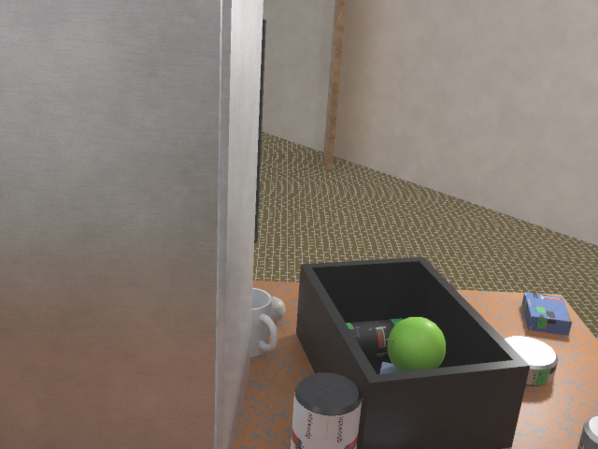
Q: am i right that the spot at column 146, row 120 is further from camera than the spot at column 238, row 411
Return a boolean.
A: false
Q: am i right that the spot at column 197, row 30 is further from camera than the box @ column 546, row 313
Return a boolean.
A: false
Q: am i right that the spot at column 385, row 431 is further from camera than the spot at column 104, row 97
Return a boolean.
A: true
